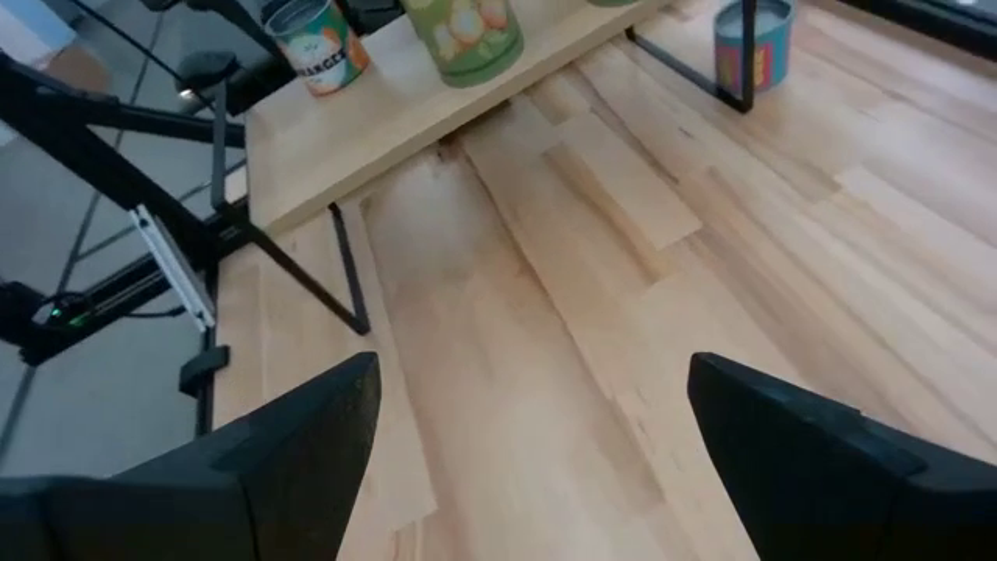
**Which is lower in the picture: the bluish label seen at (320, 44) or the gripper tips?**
the gripper tips

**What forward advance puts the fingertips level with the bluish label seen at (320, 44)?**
35.6 cm

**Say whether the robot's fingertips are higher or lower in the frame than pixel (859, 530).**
higher

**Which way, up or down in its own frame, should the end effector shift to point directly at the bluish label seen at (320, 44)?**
up

